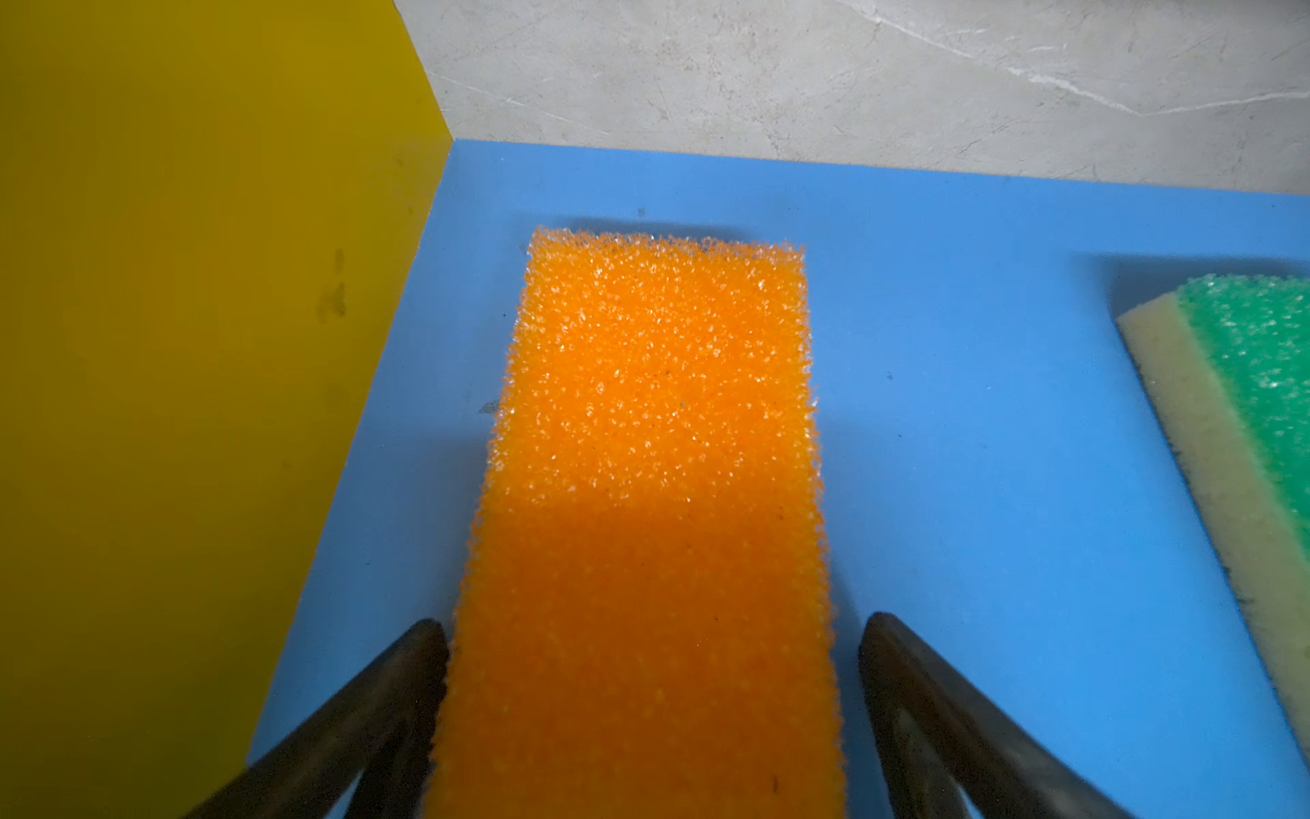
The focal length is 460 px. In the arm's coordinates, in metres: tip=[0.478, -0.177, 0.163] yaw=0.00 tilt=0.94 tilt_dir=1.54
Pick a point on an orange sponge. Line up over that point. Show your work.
Orange sponge: pixel (659, 461)
Where the gripper would land: (653, 651)
Error right in the image ≈ 0.001 m
Error up in the image ≈ 0.032 m
Image right, in the arm's axes = (cos(yaw), sin(yaw)) = (cos(0.00), sin(0.00)) = (1.000, 0.000)
Image up, in the arm's axes = (-sin(yaw), cos(yaw)) = (0.000, 1.000)
Move = error right * image right + error up * image up = 0.001 * (1.000, 0.000) + 0.032 * (0.000, 1.000) = (0.001, 0.032) m
Goal = tip + move = (0.478, -0.177) + (0.001, 0.032) = (0.479, -0.145) m
Length of the move = sqrt(0.001^2 + 0.032^2) = 0.032 m
Lined up already (within 0.02 m)? 0.032 >= 0.02, so no
